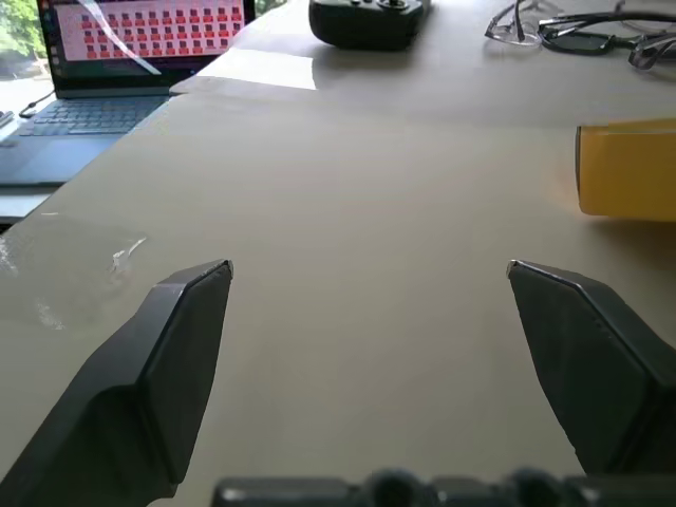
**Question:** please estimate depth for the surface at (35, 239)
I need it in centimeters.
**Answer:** Depth: 18.1 centimeters.

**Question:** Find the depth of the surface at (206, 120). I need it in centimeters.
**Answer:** It's roughly 26.4 centimeters from the lens.

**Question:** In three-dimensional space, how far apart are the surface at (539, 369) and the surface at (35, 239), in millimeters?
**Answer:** Around 201 millimeters, point to point.

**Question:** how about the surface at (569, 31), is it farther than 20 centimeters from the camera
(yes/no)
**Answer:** yes

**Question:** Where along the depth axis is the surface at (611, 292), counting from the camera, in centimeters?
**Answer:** Approximately 7.5 centimeters.

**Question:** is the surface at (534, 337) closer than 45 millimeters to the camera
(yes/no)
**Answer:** no

